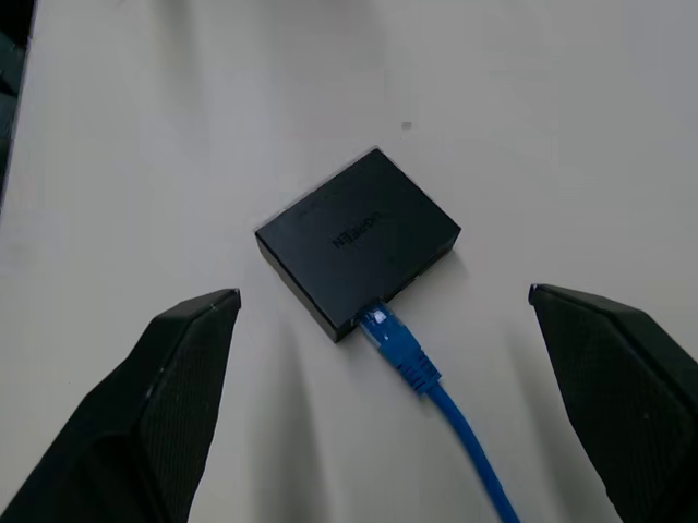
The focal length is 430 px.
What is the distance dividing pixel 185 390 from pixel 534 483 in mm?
107

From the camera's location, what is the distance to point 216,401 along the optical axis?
0.09 meters

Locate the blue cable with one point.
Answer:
(437, 393)

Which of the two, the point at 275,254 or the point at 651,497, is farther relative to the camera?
the point at 275,254

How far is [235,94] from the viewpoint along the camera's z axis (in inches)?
7.07

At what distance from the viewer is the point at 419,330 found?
14.2 centimetres

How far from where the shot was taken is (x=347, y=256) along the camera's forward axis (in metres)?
0.14

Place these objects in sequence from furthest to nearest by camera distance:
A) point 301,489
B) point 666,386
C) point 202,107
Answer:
1. point 202,107
2. point 301,489
3. point 666,386

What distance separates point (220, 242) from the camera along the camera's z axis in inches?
6.04

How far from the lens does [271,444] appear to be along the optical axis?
13.0 cm

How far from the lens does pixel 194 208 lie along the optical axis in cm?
15.9

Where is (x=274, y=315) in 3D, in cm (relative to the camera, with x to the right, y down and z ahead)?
(-2.3, 1.9, 14.5)

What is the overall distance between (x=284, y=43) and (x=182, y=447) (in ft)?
0.57

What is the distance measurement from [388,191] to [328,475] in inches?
3.61

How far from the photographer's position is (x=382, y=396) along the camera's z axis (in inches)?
5.34

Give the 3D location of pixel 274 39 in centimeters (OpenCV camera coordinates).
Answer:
(-3.0, -9.8, 19.1)

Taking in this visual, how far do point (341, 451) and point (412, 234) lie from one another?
0.07m

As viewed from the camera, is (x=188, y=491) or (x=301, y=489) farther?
(x=301, y=489)
